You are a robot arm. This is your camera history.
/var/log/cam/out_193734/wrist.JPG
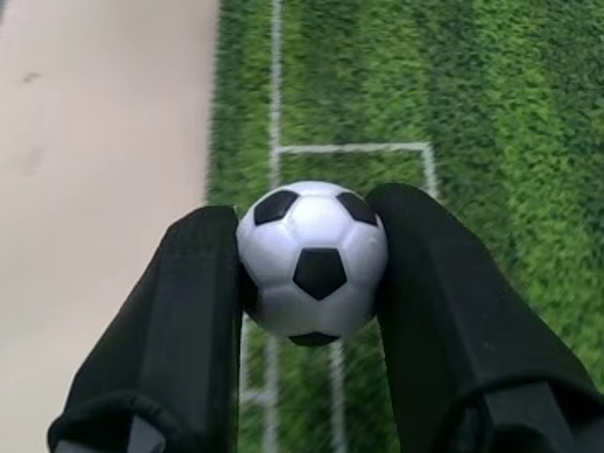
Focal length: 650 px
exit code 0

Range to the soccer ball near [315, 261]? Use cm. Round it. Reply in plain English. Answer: The distance from the camera to the soccer ball near [315, 261] is 8 centimetres.
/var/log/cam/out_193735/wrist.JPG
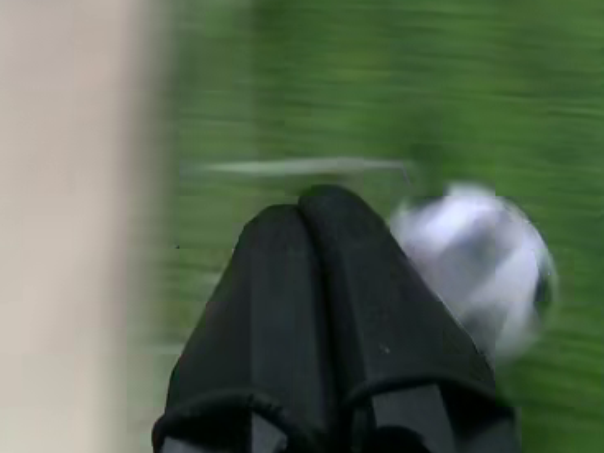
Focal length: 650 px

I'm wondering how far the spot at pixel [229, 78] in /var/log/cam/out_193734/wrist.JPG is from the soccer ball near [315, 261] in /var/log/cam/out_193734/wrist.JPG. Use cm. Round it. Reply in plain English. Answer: In the real scene, the soccer ball near [315, 261] in /var/log/cam/out_193734/wrist.JPG and the spot at pixel [229, 78] in /var/log/cam/out_193734/wrist.JPG are separated by 7 centimetres, point to point.
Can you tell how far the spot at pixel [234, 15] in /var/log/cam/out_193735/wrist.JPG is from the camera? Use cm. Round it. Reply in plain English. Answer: Relative to the camera, the spot at pixel [234, 15] in /var/log/cam/out_193735/wrist.JPG sits at a depth of 15 centimetres.
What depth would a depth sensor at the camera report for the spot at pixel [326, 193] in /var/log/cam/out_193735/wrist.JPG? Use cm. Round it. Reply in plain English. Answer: The camera is separated from the spot at pixel [326, 193] in /var/log/cam/out_193735/wrist.JPG by 9 centimetres.
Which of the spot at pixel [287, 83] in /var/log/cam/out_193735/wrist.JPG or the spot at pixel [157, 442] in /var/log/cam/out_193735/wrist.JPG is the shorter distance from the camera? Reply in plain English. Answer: Depth-wise, of the spot at pixel [287, 83] in /var/log/cam/out_193735/wrist.JPG and the spot at pixel [157, 442] in /var/log/cam/out_193735/wrist.JPG, the nearer is the spot at pixel [157, 442] in /var/log/cam/out_193735/wrist.JPG.
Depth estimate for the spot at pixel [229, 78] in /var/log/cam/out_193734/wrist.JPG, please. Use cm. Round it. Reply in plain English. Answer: The distance between the camera and the spot at pixel [229, 78] in /var/log/cam/out_193734/wrist.JPG comes out to 14 centimetres.
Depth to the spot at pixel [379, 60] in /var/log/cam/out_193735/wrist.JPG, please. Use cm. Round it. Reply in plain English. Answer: The camera depth at the spot at pixel [379, 60] in /var/log/cam/out_193735/wrist.JPG is 14 centimetres.
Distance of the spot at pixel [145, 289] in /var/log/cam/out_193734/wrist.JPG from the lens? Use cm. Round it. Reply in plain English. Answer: The spot at pixel [145, 289] in /var/log/cam/out_193734/wrist.JPG sits 7 centimetres from the camera.
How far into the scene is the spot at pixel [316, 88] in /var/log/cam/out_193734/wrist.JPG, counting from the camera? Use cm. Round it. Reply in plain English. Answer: The distance from the camera to the spot at pixel [316, 88] in /var/log/cam/out_193734/wrist.JPG is 14 centimetres.
